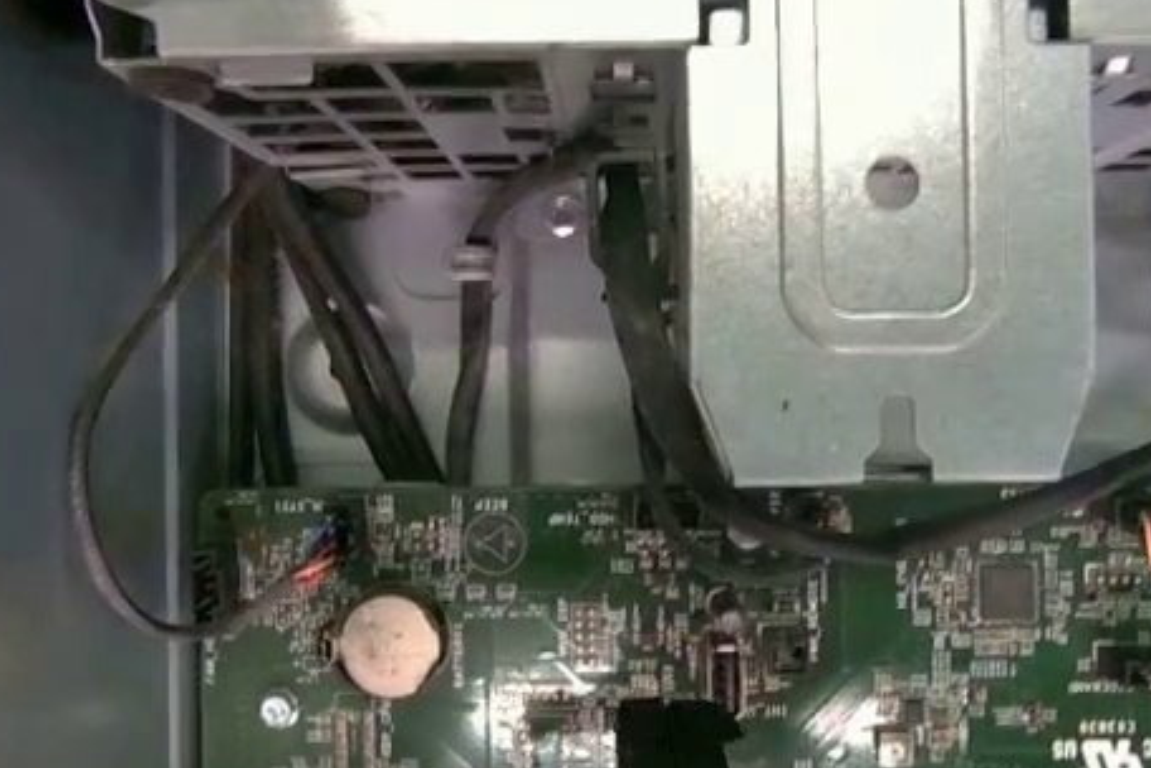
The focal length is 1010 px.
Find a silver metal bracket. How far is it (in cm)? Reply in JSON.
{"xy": [892, 309], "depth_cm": 11.9}
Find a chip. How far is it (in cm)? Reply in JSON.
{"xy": [1008, 582], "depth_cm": 19.9}
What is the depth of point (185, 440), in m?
0.20
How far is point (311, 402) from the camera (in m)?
0.22
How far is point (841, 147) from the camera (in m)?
0.12
